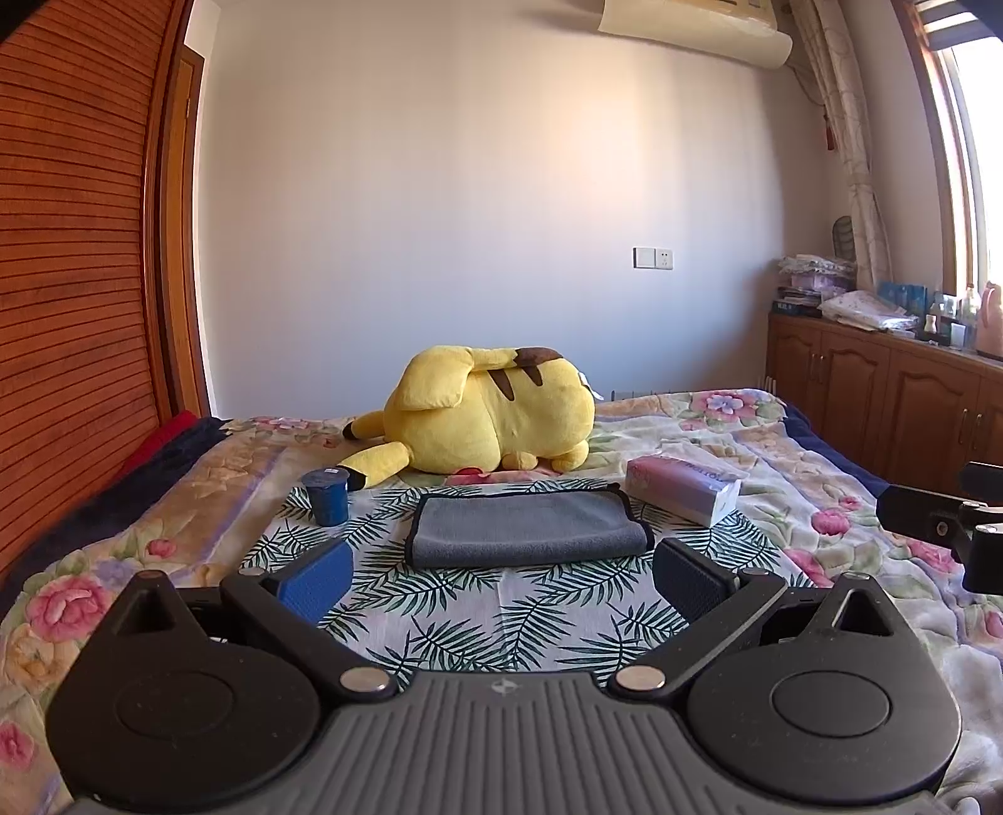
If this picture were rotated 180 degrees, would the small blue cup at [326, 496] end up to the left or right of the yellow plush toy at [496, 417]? Right
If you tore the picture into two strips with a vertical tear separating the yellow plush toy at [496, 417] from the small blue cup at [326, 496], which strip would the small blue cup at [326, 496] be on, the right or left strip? Left
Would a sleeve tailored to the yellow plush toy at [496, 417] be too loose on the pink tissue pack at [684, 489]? Yes
